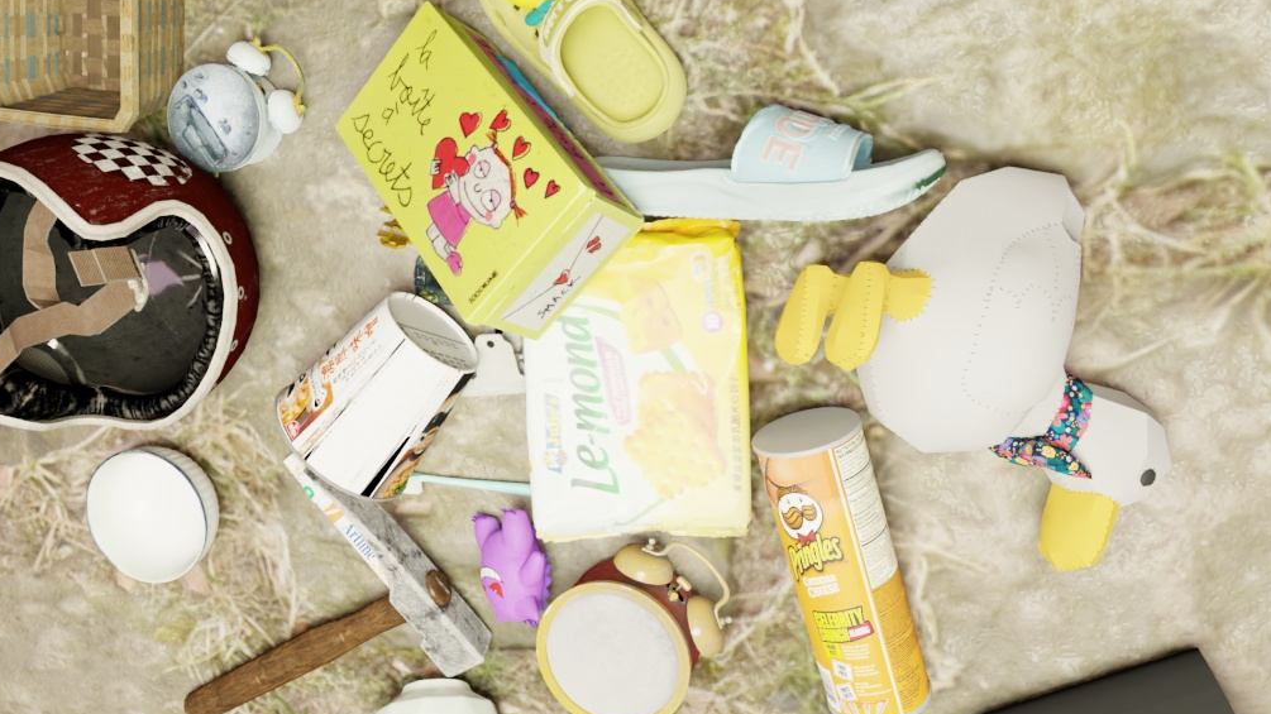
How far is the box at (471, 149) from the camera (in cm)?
80.0
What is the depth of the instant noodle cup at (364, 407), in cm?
88.0
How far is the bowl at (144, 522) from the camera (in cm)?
100.2
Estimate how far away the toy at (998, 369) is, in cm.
75.0
